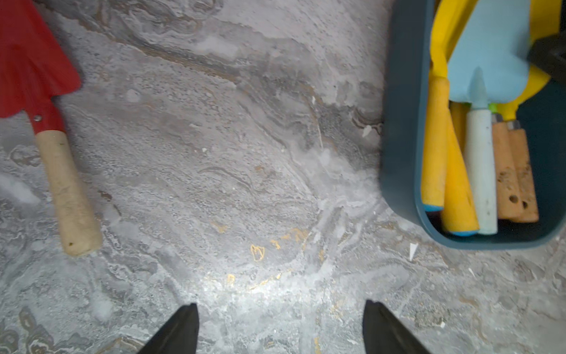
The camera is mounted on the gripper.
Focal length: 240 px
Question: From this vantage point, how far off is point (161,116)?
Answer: around 20.0 cm

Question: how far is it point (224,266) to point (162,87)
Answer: around 15.6 cm

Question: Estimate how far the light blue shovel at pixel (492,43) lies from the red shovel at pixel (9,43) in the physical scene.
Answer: around 37.4 cm

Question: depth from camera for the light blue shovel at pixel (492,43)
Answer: around 19.6 cm

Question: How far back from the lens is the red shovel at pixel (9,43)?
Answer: around 17.4 cm

